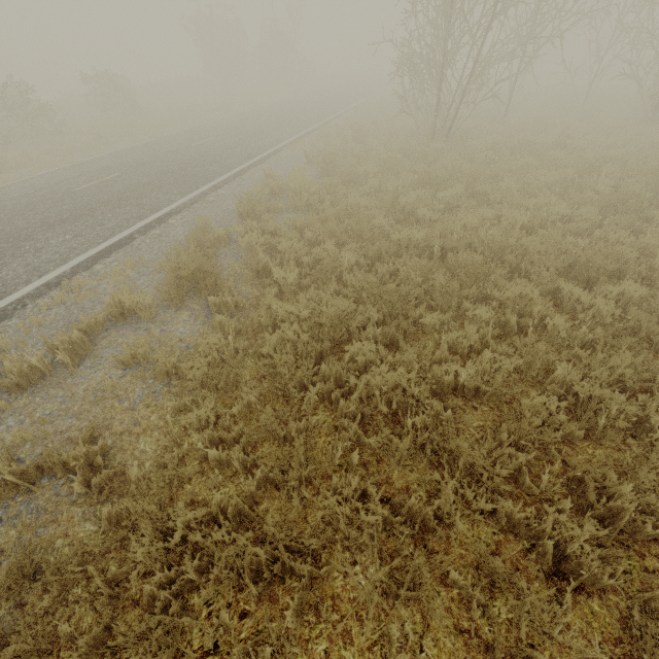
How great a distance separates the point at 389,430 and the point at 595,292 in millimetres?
4141

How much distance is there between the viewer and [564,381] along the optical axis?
12.7 feet

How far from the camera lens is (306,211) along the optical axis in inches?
335

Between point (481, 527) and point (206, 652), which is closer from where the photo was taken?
point (206, 652)

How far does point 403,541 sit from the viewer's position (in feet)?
9.41

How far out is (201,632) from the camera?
229cm

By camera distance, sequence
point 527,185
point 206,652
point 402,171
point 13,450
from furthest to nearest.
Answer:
point 402,171 > point 527,185 > point 13,450 > point 206,652

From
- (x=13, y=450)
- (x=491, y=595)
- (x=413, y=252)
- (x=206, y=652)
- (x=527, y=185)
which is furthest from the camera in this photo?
(x=527, y=185)

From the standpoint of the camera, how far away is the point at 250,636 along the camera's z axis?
8.13 feet

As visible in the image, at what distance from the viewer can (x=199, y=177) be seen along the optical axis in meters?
10.6

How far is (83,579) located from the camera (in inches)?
110

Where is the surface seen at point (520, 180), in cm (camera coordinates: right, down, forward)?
(510, -398, 880)

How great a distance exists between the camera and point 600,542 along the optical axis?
2.76 metres

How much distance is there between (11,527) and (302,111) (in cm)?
2372

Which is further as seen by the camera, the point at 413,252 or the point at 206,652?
the point at 413,252

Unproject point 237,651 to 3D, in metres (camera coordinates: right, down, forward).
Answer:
(-0.62, 2.16, 2.21)

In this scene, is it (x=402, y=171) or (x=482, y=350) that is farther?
(x=402, y=171)

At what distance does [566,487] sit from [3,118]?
26.0 m

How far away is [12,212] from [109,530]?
956 centimetres

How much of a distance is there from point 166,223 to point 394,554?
8.41 meters

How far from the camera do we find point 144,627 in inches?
84.6

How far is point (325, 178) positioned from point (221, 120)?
1489 cm
